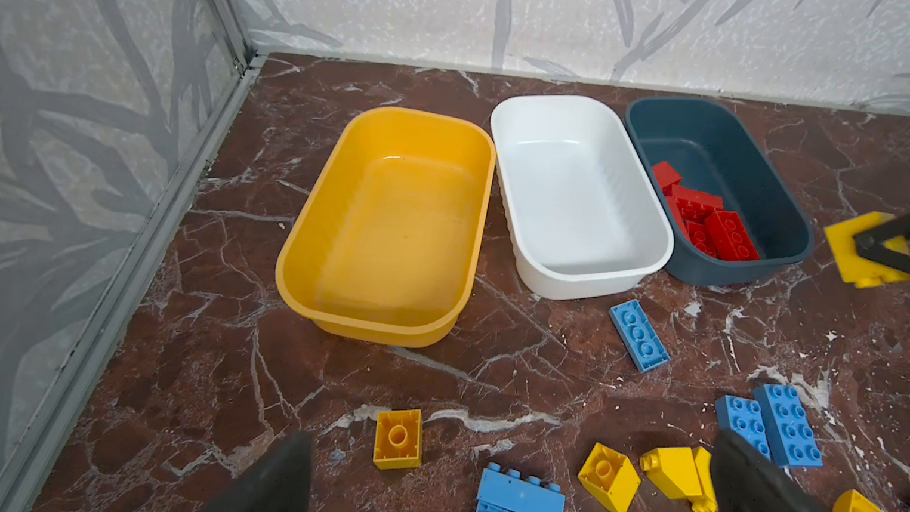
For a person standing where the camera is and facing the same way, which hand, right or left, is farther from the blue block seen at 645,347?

Left.

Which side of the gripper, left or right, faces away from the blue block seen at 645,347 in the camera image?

Left.

